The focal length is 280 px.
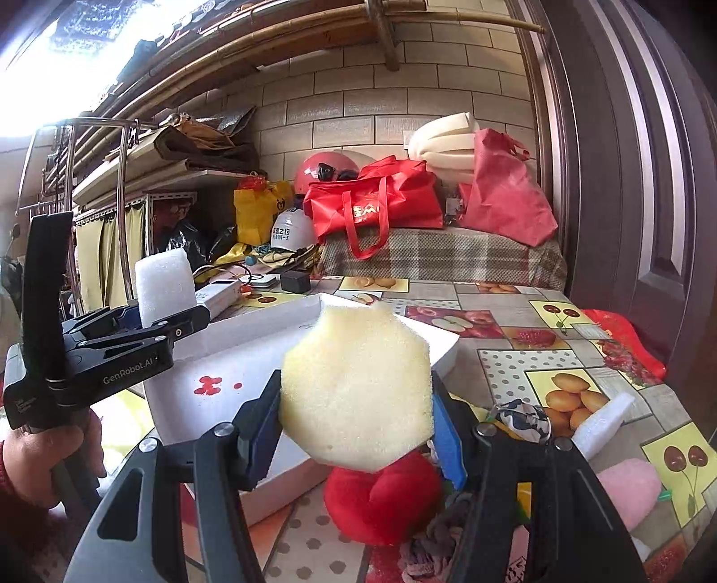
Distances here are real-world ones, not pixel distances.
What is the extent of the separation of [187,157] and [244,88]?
703 millimetres

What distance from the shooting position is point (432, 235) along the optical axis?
0.732 metres

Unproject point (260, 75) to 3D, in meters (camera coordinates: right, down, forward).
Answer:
(-0.481, -1.160, 0.983)

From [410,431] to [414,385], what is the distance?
19 mm

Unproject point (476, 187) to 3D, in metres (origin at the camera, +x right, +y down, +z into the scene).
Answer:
(0.333, -0.320, 0.659)

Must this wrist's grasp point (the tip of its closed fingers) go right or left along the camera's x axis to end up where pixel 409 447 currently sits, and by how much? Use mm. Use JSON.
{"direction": "right", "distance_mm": 20}

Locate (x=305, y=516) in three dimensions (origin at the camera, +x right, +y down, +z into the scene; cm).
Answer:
(-3.3, 14.1, 14.1)

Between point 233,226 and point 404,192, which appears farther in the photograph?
point 233,226

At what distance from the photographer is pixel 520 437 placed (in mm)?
159

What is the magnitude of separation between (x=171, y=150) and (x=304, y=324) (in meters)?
0.774

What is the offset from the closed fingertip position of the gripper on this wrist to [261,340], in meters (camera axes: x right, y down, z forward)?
(-0.136, 0.016, 0.251)

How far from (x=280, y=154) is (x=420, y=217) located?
76.9 cm

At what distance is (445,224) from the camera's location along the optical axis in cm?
81.7

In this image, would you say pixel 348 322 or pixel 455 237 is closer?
pixel 348 322

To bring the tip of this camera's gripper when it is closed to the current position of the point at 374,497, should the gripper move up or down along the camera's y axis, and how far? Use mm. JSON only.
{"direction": "down", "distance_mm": 63}

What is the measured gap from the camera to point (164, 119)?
45.11 inches

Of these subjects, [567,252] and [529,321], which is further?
[567,252]

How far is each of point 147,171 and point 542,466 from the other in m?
1.164

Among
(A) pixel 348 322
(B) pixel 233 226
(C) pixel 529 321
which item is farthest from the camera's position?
(B) pixel 233 226

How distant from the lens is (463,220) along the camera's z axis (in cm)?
77.3

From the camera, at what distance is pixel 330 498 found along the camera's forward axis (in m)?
0.123

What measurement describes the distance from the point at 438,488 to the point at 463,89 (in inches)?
50.24

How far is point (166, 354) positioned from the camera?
5.03 inches

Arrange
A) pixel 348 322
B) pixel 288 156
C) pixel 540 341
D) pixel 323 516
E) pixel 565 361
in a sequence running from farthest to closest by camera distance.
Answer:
pixel 288 156 → pixel 540 341 → pixel 565 361 → pixel 323 516 → pixel 348 322

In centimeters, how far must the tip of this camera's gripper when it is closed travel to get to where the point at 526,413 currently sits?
15.1

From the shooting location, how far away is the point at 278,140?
108.0 cm

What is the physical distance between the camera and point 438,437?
8.9 centimetres
